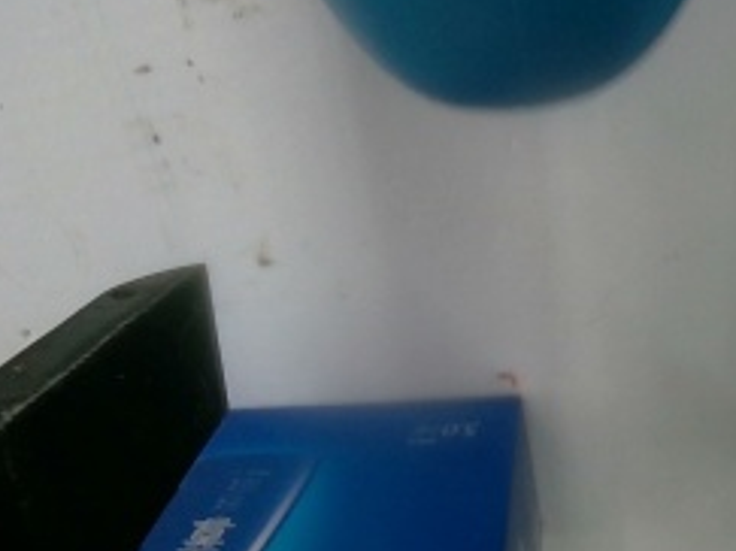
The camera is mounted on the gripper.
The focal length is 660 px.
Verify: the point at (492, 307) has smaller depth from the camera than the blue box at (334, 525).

no

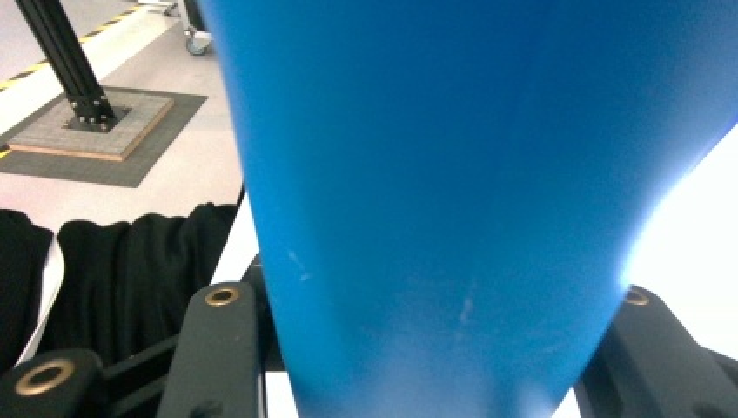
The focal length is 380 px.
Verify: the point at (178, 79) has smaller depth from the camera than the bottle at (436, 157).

no

